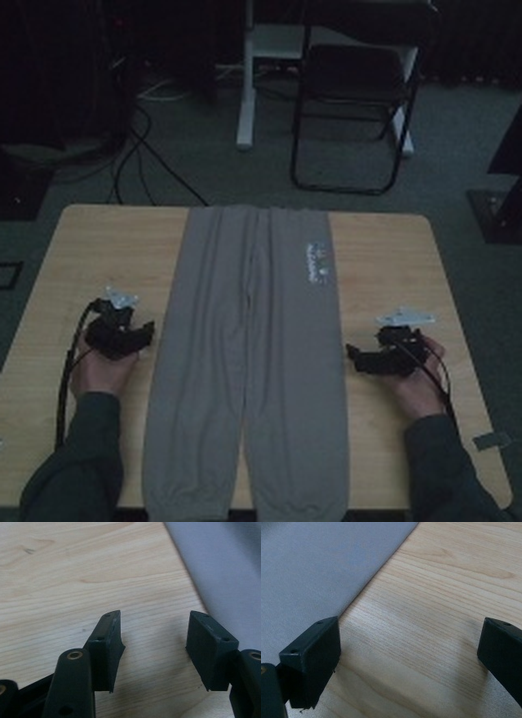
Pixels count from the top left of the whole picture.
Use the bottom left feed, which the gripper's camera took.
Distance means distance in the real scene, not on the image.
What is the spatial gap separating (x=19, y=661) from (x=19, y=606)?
4.1cm

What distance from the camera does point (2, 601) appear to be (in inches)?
5.23

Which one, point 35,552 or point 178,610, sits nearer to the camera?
point 178,610

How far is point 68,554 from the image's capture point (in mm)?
148

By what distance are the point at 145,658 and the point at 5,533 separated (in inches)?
6.70

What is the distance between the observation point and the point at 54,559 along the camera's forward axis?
147 millimetres

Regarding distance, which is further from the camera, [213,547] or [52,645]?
[213,547]

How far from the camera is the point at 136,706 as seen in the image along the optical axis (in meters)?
0.096

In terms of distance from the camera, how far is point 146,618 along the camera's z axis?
118 millimetres

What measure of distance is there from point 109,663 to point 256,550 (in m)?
0.146

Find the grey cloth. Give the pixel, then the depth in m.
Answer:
(251,579), 0.125 m

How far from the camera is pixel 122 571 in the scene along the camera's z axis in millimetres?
136

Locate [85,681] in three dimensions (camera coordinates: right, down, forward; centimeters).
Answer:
(-1.4, 2.0, 5.7)

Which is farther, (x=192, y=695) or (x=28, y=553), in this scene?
(x=28, y=553)

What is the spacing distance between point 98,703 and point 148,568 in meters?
0.099

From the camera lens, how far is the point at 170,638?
0.111 meters

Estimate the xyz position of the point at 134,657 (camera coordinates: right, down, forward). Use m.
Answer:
(0.002, 0.023, 0.108)

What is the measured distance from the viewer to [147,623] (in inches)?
4.58
